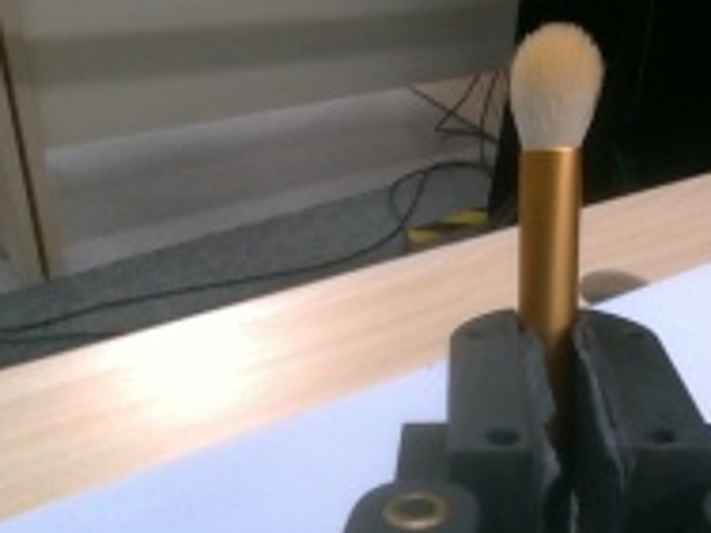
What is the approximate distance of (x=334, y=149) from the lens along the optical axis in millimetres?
1892

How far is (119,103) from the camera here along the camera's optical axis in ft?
4.618

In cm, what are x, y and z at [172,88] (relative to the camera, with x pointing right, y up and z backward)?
(-29.9, 29.5, -145.1)

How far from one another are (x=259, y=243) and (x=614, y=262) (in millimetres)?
1231

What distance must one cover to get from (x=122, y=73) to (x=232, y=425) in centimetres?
115.0

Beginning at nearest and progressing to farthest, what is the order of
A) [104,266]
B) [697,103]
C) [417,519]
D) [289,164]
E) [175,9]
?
[417,519], [697,103], [175,9], [104,266], [289,164]

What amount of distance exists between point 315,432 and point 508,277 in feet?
0.591

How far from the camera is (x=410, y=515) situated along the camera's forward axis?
0.067m

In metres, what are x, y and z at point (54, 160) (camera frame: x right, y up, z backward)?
(-0.506, 0.177, -1.498)

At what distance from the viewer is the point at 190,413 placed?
1.144 ft

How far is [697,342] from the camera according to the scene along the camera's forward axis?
1.252ft

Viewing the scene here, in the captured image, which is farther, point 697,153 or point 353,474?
point 697,153

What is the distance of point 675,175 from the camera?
1.385 meters

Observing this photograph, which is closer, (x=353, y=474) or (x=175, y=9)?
(x=353, y=474)

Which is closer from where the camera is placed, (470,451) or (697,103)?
(470,451)

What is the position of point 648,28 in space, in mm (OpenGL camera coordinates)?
(496, 403, -1358)

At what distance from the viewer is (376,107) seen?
6.531 feet

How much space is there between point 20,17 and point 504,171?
0.802 meters

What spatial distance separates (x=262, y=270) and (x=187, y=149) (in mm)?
290

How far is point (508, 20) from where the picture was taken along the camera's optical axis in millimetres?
1823

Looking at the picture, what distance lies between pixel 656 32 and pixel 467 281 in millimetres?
1082

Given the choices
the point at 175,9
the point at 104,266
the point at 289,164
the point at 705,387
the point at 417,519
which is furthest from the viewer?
the point at 289,164

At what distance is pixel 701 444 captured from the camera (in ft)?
0.231
